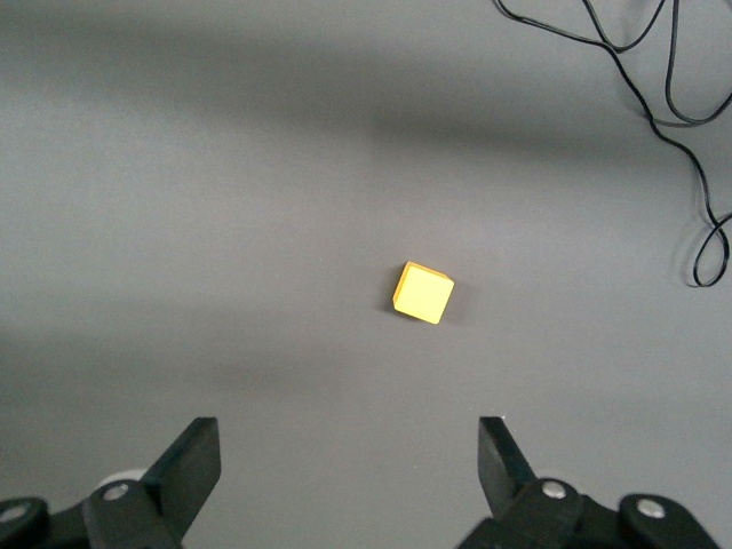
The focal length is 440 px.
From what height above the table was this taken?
51.2 cm
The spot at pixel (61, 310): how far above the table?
0.0 cm
